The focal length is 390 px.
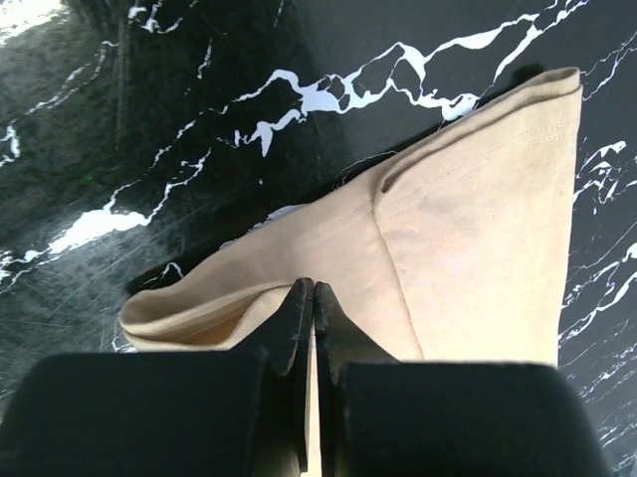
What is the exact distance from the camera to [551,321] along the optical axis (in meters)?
0.292

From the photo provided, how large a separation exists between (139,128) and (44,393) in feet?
0.405

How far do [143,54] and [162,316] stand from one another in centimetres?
10.1

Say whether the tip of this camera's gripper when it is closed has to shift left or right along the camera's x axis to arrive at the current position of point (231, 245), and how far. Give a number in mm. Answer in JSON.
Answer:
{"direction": "left", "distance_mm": 36}

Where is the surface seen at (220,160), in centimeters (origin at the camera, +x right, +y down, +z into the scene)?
(-3.9, -3.2, 15.1)

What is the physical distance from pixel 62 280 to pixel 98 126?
0.063 metres

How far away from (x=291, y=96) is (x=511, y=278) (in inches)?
7.41

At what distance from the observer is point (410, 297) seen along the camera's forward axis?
22.8 centimetres

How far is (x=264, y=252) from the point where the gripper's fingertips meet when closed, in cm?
3.7

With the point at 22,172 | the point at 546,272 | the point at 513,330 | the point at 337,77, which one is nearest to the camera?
the point at 22,172

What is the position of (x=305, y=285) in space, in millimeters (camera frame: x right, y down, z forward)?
(-5, 16, 141)

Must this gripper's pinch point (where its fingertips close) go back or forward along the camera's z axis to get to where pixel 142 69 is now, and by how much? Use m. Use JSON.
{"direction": "back", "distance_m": 0.022}

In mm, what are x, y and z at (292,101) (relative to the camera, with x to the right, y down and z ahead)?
(-11, -55, 151)

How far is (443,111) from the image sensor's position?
0.589ft

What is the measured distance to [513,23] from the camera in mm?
172

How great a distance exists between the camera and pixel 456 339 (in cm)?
26.6

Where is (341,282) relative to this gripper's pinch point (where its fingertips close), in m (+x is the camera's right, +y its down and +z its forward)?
(0.013, 0.002, 0.053)

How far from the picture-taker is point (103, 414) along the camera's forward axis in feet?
0.099

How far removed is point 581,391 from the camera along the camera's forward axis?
0.104ft

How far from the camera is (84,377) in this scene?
0.105ft

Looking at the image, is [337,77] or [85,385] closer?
[85,385]

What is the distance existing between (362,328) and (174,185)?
13.1cm

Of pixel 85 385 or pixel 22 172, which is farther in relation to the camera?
pixel 22 172

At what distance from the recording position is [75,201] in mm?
138

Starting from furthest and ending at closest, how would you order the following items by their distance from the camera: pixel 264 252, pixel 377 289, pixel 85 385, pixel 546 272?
pixel 546 272
pixel 377 289
pixel 264 252
pixel 85 385

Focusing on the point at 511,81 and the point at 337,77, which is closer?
the point at 337,77
